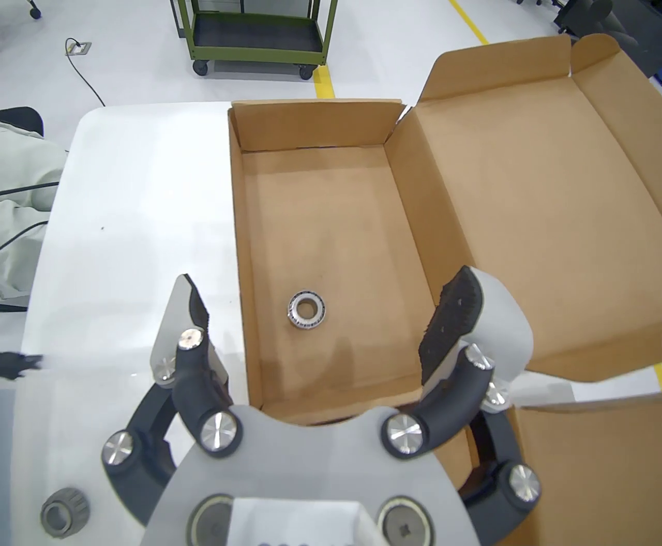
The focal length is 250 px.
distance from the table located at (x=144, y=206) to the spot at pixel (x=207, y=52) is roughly 123.2 centimeters
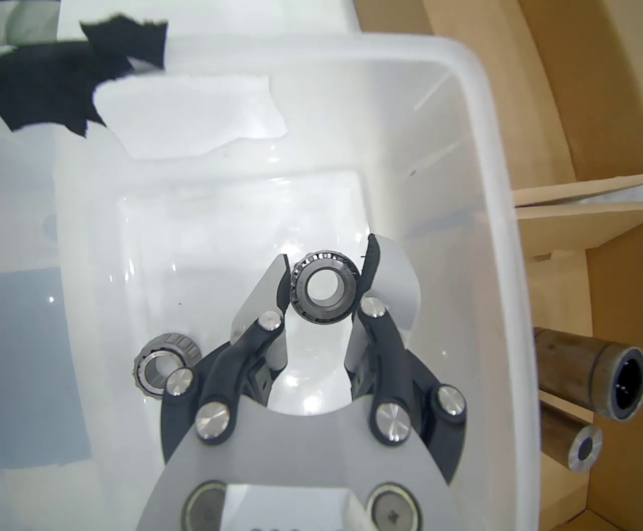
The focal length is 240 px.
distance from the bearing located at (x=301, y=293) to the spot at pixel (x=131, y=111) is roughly 10.1 centimeters
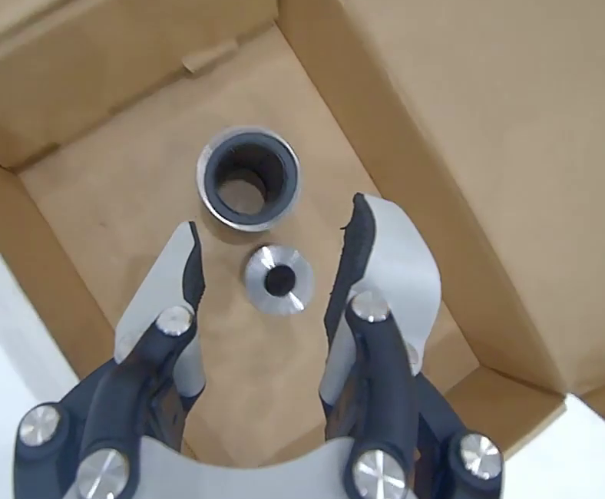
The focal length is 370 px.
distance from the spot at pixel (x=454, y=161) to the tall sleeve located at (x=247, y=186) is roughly 12.1 centimeters
